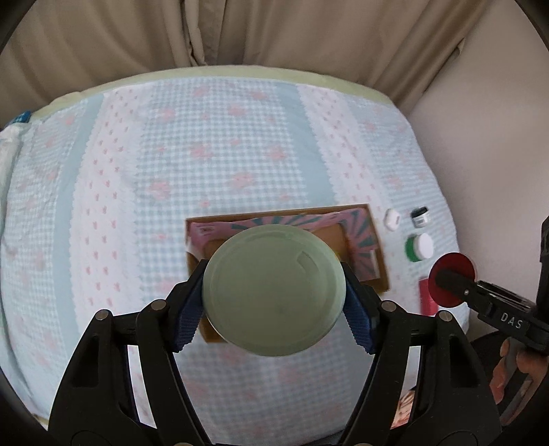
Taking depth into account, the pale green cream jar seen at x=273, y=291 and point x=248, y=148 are 40 cm apart.
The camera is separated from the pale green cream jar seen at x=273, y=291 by 9 cm.
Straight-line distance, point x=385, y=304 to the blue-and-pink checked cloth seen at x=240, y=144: 43 cm.
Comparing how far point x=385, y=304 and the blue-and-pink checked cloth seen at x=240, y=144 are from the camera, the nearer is point x=385, y=304.
